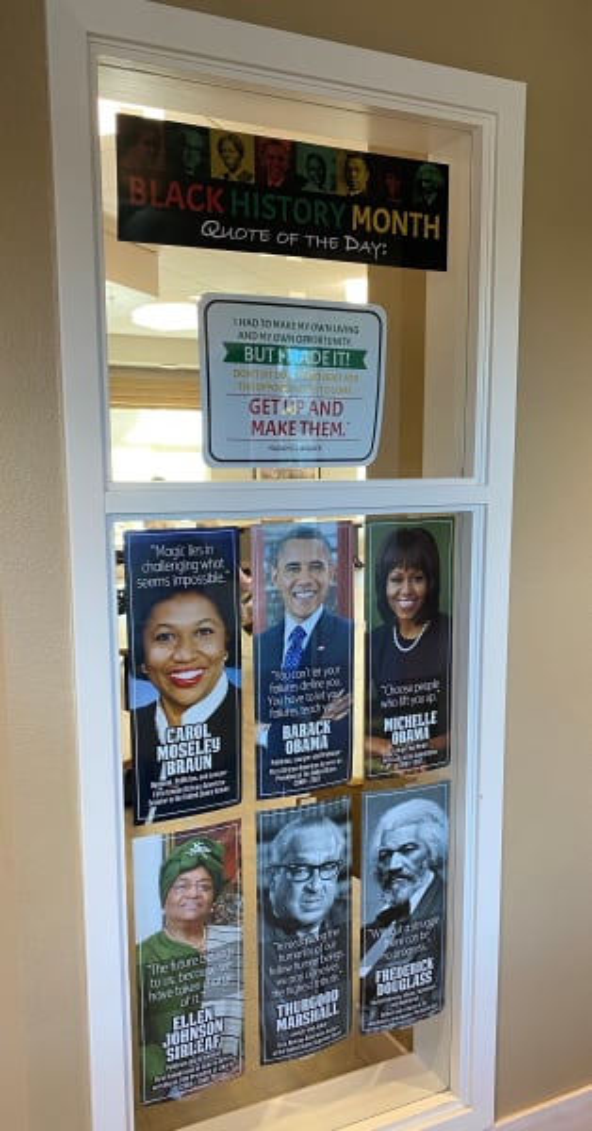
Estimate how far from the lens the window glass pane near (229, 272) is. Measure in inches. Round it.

69 in.

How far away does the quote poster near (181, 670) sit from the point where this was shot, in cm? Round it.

178 cm.

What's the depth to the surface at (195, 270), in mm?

1728 mm.

